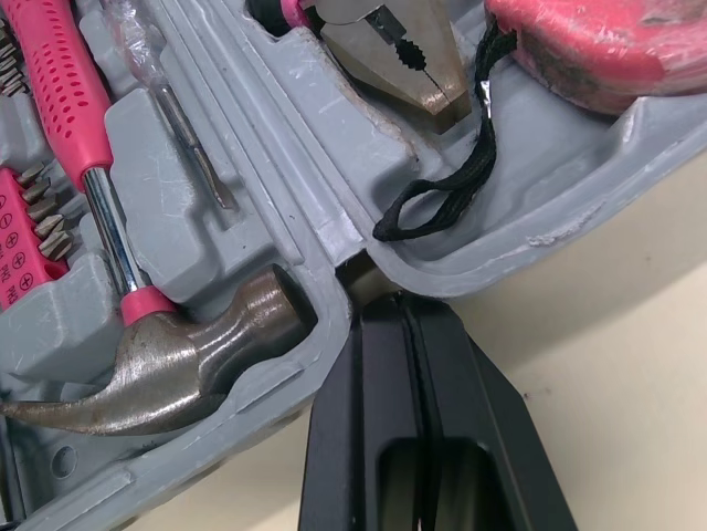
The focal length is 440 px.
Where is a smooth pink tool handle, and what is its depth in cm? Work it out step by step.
Pixel: (72, 100)
Endpoints: (35, 98), (97, 76)
Size in the image = √((97 - 35)² + (98 - 76)²) = 66 px
Physical size ≈ 2.0 cm
Distance from the camera = focal length × physical size / size in the image = 440 × 2.0 / 66 = 13.3 cm
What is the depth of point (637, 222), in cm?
8.8
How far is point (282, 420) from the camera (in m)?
0.092
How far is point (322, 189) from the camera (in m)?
0.096
